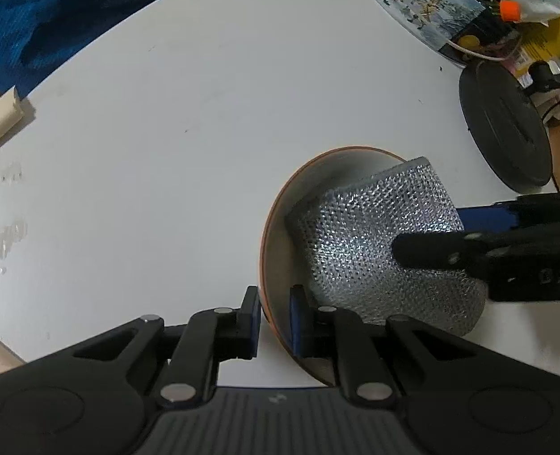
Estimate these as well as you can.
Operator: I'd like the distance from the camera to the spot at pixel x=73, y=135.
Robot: 170 millimetres or so.
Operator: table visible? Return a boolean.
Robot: true
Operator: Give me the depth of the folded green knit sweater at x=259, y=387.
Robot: I don't see the folded green knit sweater anywhere in the frame.
